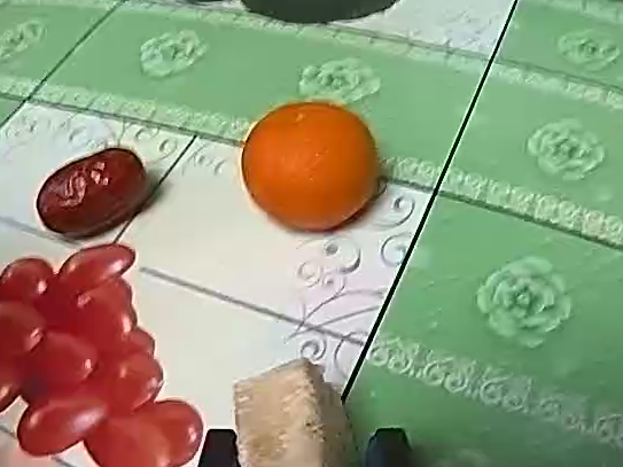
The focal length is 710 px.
(1) camera fixed. does the red date move left or right to get centred horizontally?
Solution: right
(2) So the gripper opens to 2 inches. Is the red date narrow enough for it?
Solution: yes
